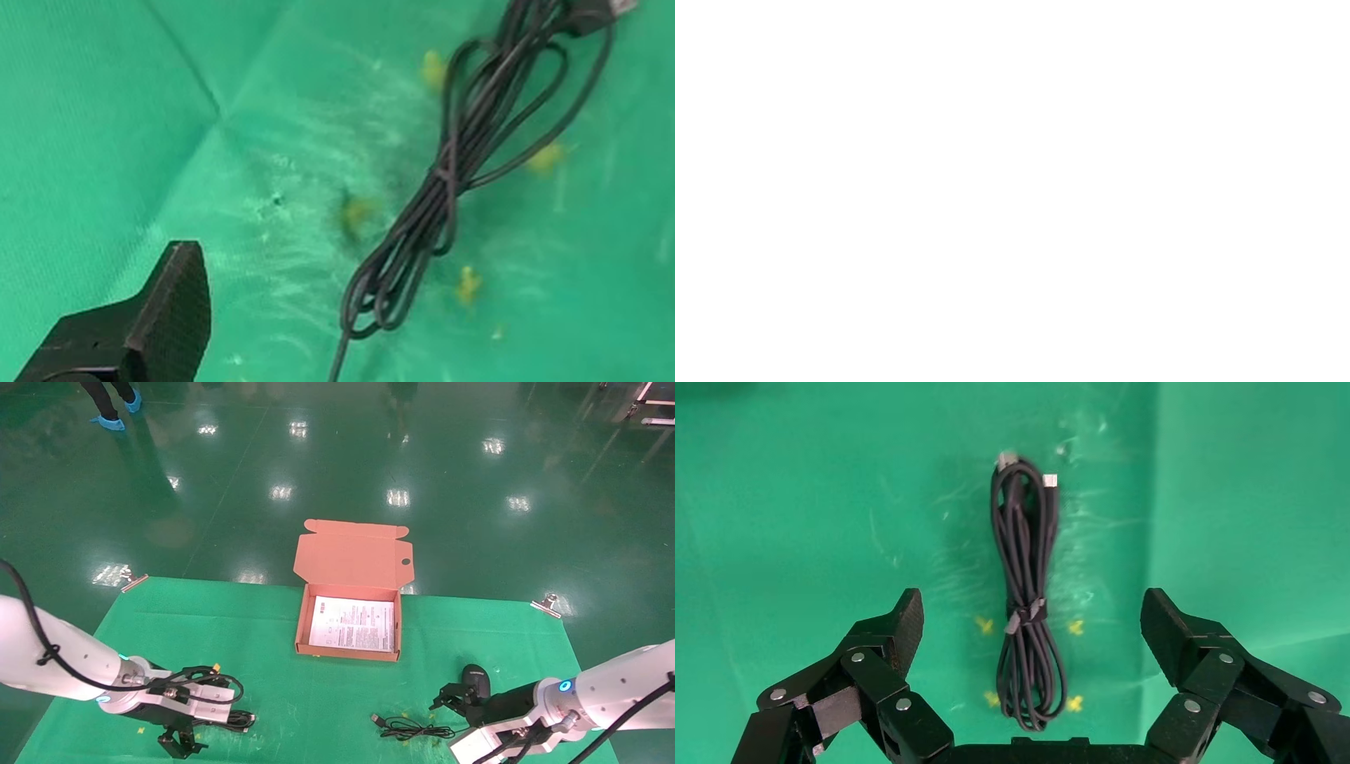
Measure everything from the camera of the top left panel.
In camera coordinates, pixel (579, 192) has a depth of 27.6 cm.
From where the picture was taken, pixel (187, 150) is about 24.1 cm away.
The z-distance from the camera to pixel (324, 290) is 26.1 cm.
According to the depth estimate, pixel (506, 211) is 27.1 cm from the camera.
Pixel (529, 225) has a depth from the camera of 27.4 cm.
